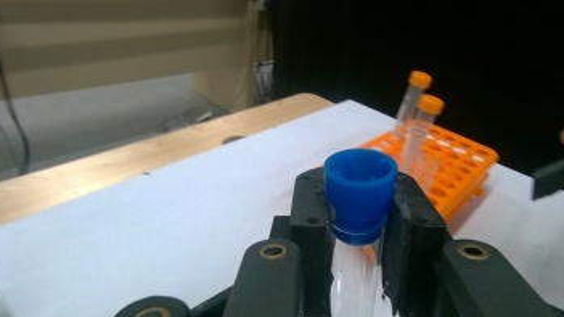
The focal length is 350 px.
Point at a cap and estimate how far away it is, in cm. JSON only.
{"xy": [360, 189], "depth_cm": 8.6}
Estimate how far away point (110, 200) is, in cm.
34.4
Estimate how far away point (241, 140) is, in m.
0.47
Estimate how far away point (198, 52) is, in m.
1.63
